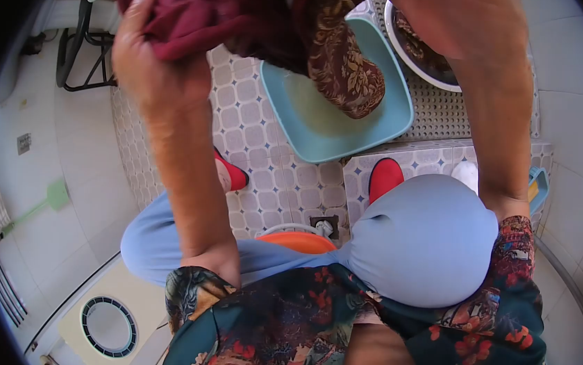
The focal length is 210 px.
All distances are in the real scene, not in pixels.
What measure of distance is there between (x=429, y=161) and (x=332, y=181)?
298 millimetres

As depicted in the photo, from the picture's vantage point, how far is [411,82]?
487mm

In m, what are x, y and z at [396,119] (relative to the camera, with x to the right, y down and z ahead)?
(0.253, -0.156, 0.460)

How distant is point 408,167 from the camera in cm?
47.5

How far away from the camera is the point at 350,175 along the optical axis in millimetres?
520

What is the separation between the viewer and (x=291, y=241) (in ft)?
1.74

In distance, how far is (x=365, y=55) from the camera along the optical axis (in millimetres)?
474

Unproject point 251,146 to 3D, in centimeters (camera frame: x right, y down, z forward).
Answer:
(-13.1, -11.8, 68.1)

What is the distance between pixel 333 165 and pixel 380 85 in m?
0.29

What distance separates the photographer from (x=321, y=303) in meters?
0.23

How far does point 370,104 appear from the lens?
16.85 inches

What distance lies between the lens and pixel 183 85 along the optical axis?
0.12 meters

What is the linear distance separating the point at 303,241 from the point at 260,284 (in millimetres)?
307

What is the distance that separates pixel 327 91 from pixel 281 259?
1.099 feet

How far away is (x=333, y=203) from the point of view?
0.68 m

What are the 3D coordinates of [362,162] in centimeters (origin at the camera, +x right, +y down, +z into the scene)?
(17.2, -5.0, 49.7)
